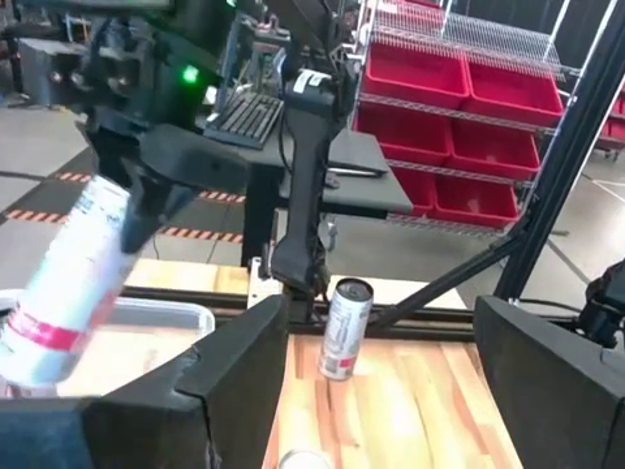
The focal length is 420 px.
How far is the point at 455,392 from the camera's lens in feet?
2.12

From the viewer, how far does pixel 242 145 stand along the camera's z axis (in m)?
1.05

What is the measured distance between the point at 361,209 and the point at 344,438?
64.7 centimetres

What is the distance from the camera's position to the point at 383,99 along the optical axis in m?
2.27

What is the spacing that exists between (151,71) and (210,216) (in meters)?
2.45

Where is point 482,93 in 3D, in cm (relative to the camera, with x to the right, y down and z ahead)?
(98.8, -82.1, 237.8)

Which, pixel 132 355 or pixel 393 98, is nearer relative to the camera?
pixel 132 355

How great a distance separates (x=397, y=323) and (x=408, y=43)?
6.377 ft

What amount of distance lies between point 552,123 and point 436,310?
2.08 m

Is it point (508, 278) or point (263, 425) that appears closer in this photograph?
point (263, 425)

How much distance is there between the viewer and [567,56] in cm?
235.8

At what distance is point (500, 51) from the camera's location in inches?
91.48

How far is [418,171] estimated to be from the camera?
2.49 meters

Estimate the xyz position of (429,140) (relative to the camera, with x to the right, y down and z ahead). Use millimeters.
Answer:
(686, -553, 2432)

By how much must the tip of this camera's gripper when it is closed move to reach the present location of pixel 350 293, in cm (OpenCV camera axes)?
(3.5, 6.2, 47.3)

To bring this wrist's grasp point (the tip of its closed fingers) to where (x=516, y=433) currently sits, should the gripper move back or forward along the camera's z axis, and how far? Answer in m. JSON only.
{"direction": "back", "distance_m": 0.026}

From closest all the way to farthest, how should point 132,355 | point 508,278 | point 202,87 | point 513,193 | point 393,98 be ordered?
point 202,87, point 132,355, point 508,278, point 393,98, point 513,193

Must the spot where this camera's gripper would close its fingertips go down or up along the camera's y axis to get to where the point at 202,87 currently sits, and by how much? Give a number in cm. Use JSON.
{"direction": "up", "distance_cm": 12.3}

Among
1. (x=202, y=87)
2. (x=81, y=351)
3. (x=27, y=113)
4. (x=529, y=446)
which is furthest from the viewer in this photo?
(x=27, y=113)

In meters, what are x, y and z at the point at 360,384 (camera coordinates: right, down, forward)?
(0.074, 0.230, 0.639)

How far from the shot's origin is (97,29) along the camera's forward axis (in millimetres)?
268

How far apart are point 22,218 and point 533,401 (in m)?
2.84

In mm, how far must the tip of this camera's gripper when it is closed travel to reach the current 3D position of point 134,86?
244

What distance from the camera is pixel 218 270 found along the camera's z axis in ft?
2.72

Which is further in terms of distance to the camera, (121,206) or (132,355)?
(132,355)

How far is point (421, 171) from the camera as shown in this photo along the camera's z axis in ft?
8.14

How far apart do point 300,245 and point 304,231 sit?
24 millimetres
